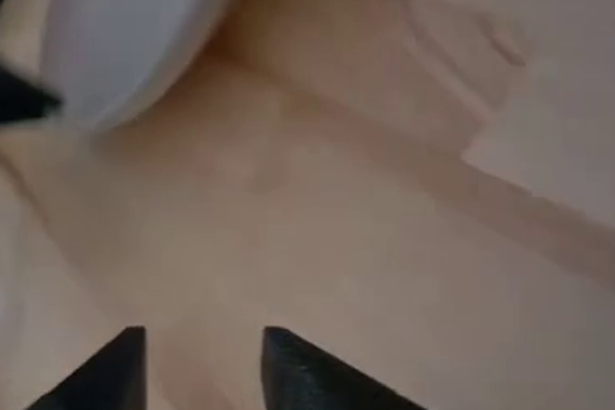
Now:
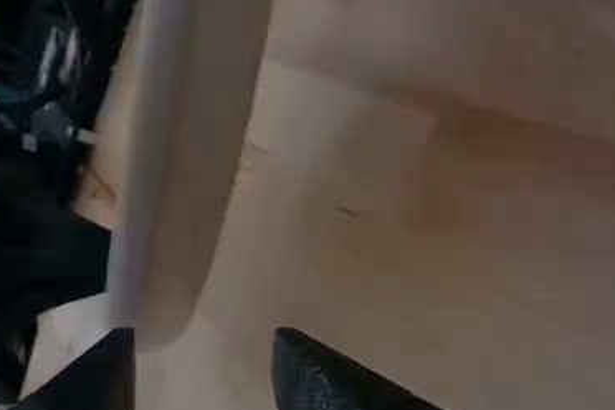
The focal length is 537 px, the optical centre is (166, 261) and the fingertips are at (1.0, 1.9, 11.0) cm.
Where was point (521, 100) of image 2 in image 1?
[349, 93]
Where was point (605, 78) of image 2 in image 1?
[406, 87]
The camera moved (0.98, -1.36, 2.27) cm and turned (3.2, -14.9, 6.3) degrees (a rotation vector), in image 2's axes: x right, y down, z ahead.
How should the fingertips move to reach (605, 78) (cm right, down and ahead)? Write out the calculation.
Same point in image 1: (406, 87)
Lens distortion: small, but there's too little parallax to triangulate reliably
Depth by eye: about 14.5 cm
Right of the camera: about 12.1 cm
Down from the camera: about -5.0 cm
Offset = (right, down, depth) - fingertips = (12.1, -5.0, 14.5) - (1.0, 1.9, 11.0) = (11.1, -6.9, 3.5) cm
Would the fingertips close on that exact spot? no
